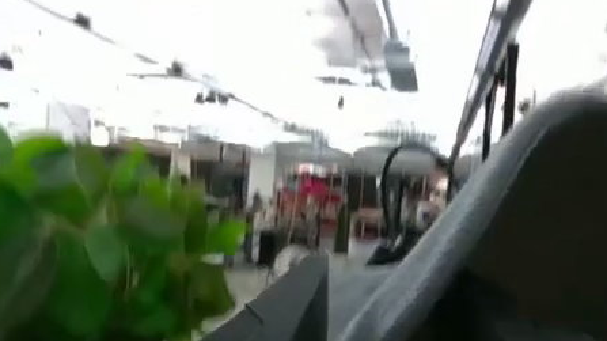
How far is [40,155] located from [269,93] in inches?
192.41

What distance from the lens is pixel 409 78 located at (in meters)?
4.885

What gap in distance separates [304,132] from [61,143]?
4.911 metres

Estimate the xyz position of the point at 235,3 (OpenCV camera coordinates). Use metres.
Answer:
(-0.608, -1.529, 4.219)

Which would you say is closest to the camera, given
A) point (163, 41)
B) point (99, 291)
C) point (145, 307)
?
point (99, 291)

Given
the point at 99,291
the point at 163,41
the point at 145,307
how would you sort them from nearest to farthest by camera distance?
the point at 99,291, the point at 145,307, the point at 163,41

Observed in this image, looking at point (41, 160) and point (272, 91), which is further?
point (272, 91)

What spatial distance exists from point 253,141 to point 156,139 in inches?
39.44

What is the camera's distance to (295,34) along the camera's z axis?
473.6cm

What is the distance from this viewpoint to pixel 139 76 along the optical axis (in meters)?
4.690

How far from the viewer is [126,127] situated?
4696 mm

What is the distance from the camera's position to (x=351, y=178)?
5131mm

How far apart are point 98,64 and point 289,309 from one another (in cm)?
498.5

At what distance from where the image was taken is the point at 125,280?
0.203 meters

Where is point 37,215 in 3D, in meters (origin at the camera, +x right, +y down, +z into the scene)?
(-0.111, 0.019, 0.193)

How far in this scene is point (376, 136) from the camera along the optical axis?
5109 mm

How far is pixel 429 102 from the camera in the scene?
5.002 meters

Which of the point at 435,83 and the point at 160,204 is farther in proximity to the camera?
the point at 435,83

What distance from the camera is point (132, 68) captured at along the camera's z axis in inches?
184.01

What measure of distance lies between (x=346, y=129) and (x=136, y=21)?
7.769ft

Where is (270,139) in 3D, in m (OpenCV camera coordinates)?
(-0.353, -0.347, 5.082)

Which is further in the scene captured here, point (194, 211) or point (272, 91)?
point (272, 91)

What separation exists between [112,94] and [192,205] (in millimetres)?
4820
